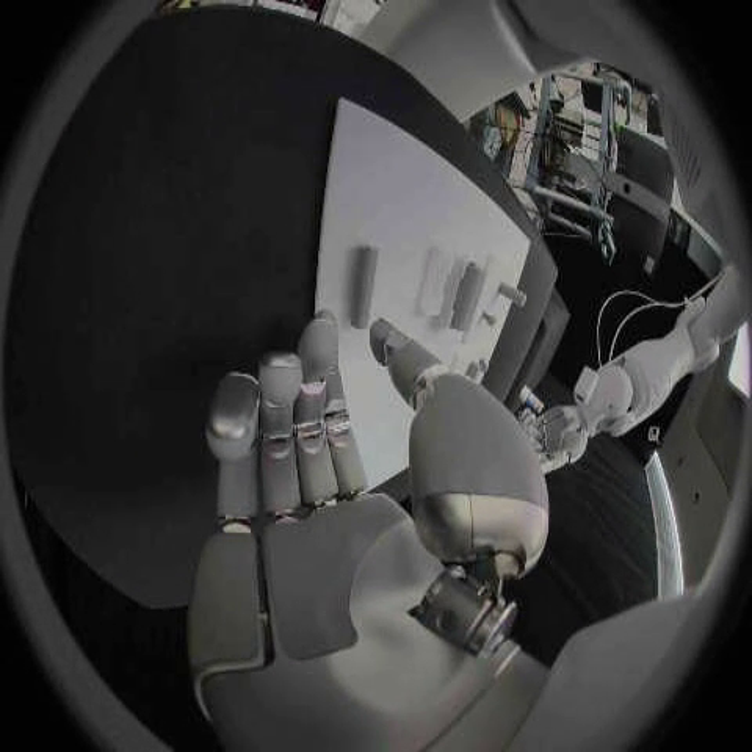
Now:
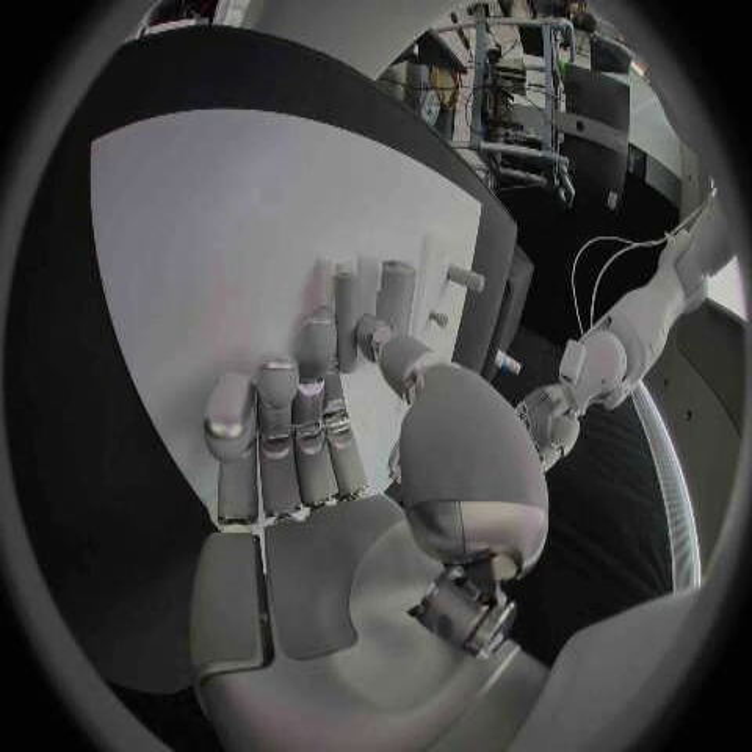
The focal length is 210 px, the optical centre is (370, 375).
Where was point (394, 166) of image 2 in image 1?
[478, 200]
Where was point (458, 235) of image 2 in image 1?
[509, 261]
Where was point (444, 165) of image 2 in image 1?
[507, 206]
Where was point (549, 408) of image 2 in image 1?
[563, 423]
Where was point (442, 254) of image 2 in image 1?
[497, 271]
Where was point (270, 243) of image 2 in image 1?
[412, 222]
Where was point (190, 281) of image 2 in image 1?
[370, 219]
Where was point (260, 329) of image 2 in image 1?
[394, 271]
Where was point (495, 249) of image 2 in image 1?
[536, 284]
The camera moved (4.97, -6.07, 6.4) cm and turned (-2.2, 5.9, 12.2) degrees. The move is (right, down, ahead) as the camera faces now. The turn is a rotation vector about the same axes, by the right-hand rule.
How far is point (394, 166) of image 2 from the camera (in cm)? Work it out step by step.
Match in image 1: (478, 200)
Lens distortion: too large to triangulate
Depth ≈ 13.3 cm
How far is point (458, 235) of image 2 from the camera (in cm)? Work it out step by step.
Match in image 1: (509, 261)
Lens distortion: too large to triangulate
Depth ≈ 23.4 cm
